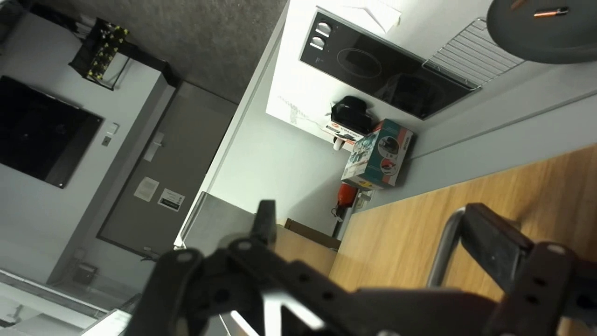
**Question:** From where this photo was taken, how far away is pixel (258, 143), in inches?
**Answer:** 74.4in

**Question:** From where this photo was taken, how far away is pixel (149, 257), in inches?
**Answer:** 168.0in

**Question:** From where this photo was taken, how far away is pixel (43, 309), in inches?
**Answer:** 142.7in

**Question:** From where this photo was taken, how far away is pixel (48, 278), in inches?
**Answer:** 155.3in

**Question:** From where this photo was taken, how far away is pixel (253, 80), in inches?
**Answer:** 77.4in

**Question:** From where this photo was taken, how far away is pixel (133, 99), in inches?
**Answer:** 173.9in

